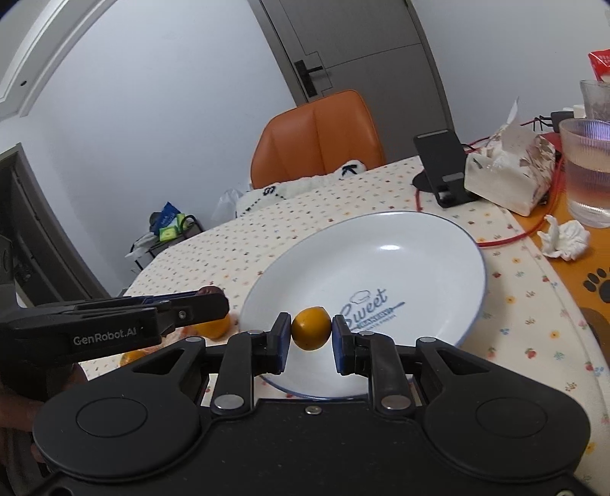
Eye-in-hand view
What is the true 3D distance from the white plate at pixel (x=419, y=244) to the small orange fruit at pixel (x=311, y=329)? roughly 0.17 m
Give me the depth of the surface at (x=252, y=107). roughly 1.55 m
What's the distance from my viewpoint to the white plate at pixel (x=419, y=244)? roughly 0.25 m
At what distance from the camera does the surface at (x=130, y=90) appear? roughly 1.45 m
The surface at (x=322, y=250) and the surface at (x=230, y=157): how much farther off is the second one? roughly 1.43 m
Depth to the surface at (x=114, y=60), please. roughly 1.31 m
Distance of the small orange fruit at pixel (x=311, y=329) from the lens? roughly 0.12 m
